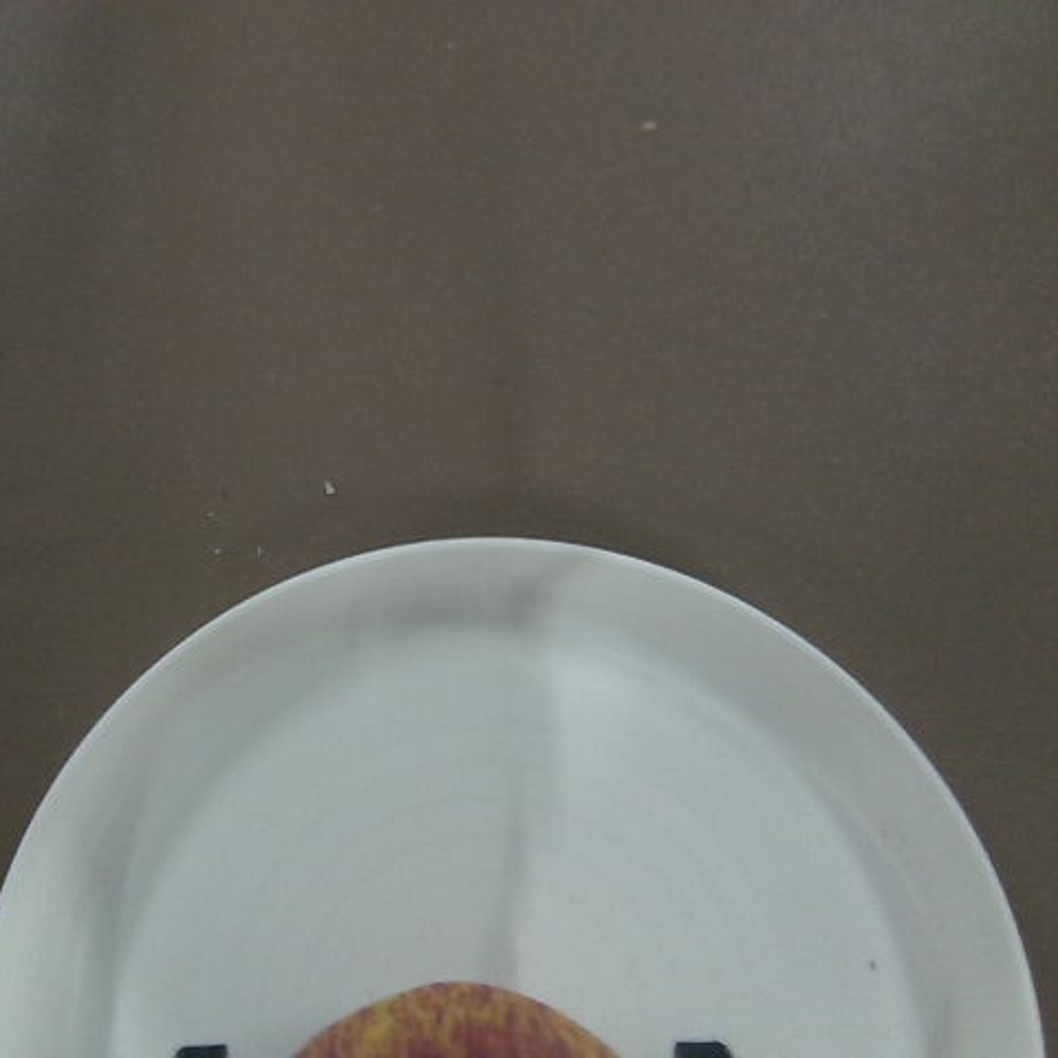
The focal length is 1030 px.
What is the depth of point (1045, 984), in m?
0.189
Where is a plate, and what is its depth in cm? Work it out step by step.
Location: (541, 770)
Edges: (45, 799), (953, 799)
Apparent size = 953 − 45 = 908 px
True size ≈ 16.1 cm
Depth = focal length × true size ÷ apparent size = 1030 × 16.1 ÷ 908 = 18.3 cm
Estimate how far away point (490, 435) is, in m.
0.209
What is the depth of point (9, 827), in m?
0.203
